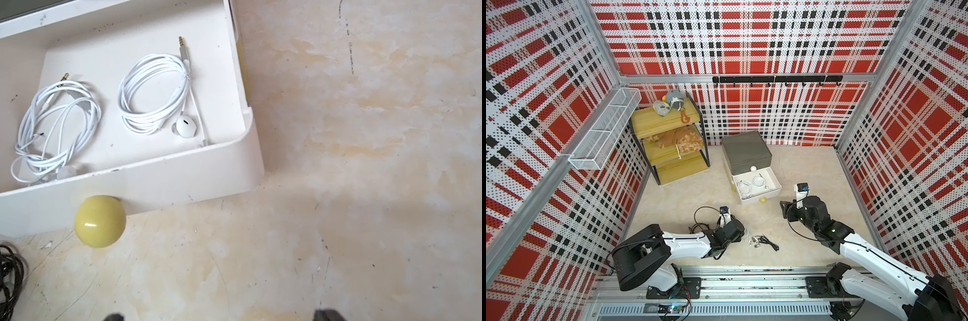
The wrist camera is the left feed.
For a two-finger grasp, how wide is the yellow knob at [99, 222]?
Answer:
3 cm.
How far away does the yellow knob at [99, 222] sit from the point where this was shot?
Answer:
17 cm.
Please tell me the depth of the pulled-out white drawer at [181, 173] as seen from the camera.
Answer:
17 cm.
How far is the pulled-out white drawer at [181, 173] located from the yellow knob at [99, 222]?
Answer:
5 cm.
